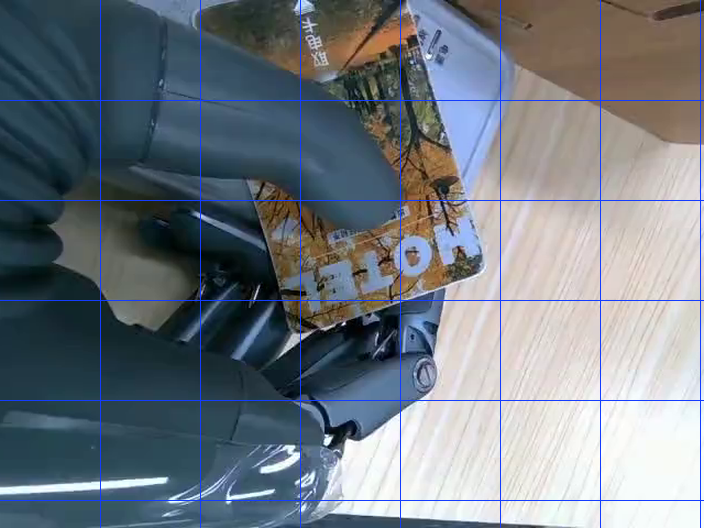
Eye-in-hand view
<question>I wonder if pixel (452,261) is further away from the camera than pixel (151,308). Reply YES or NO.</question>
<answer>NO</answer>
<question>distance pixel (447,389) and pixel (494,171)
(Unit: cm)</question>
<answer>9.2</answer>
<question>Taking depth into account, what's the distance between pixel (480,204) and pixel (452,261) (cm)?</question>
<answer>7.1</answer>
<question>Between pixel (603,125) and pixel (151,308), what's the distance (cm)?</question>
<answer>19.0</answer>
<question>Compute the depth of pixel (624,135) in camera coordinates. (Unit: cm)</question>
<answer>19.6</answer>
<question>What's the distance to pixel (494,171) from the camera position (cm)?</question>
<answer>17.8</answer>
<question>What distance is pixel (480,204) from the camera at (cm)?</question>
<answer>18.0</answer>
